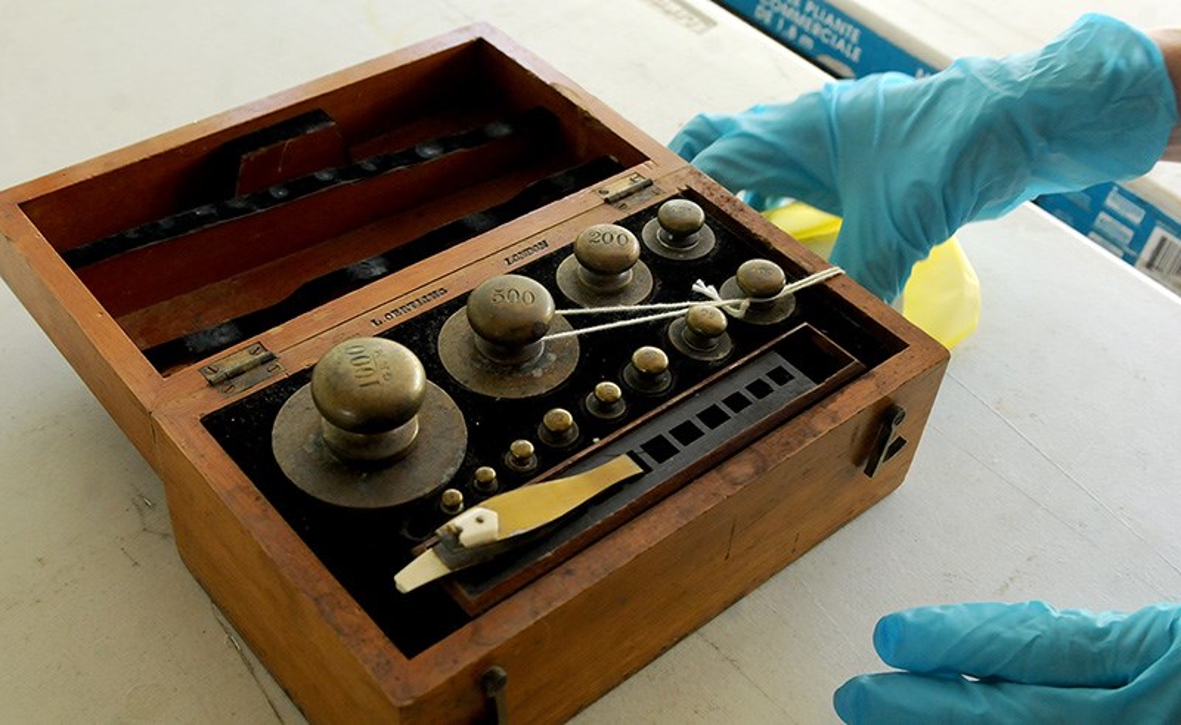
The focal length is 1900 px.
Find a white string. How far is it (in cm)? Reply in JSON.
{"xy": [681, 306], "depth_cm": 59.8}
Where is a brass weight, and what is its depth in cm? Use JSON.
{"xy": [369, 428], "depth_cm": 52.1}
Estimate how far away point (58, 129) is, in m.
0.766
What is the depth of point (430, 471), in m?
0.548
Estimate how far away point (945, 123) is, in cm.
67.8
